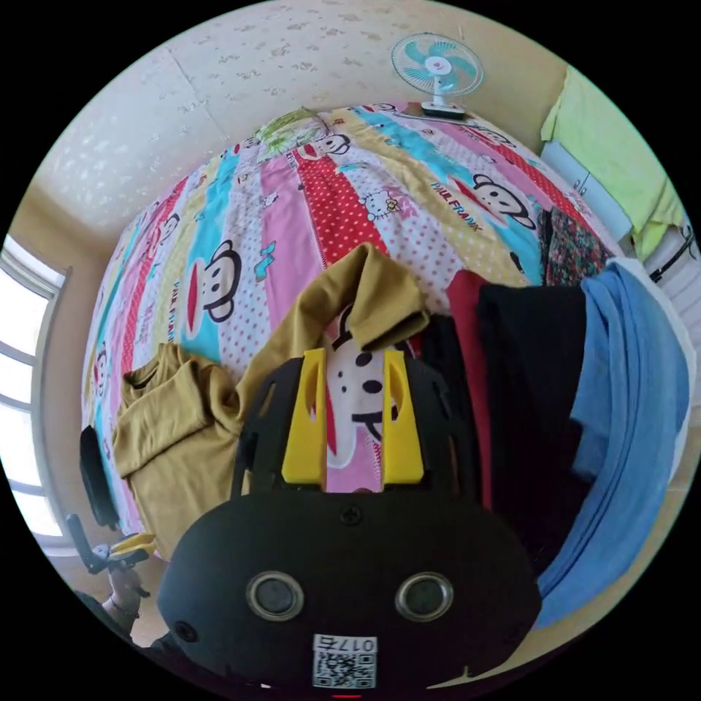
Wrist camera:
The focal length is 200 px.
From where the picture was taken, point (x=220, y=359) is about 315 millimeters away.
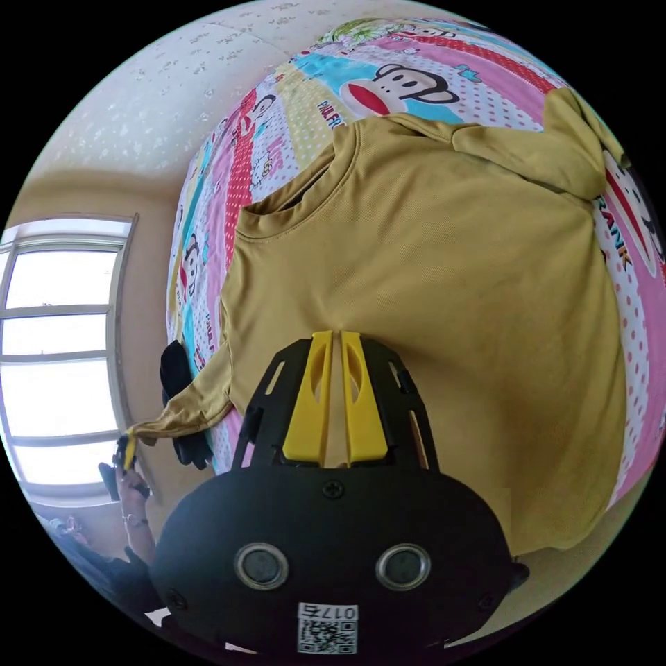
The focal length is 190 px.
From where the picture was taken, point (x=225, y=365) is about 304 millimeters away.
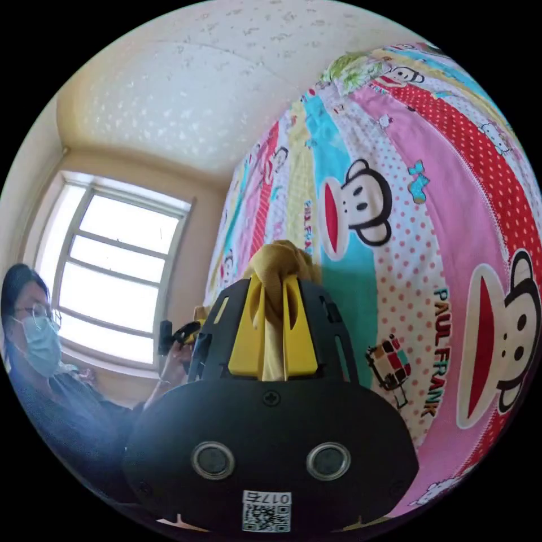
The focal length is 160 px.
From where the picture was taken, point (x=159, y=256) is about 1468 millimeters away.
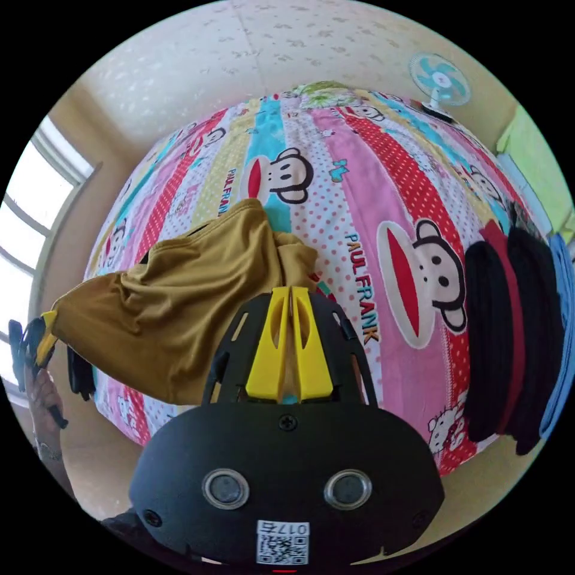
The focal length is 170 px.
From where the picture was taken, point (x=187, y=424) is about 41 millimeters away.
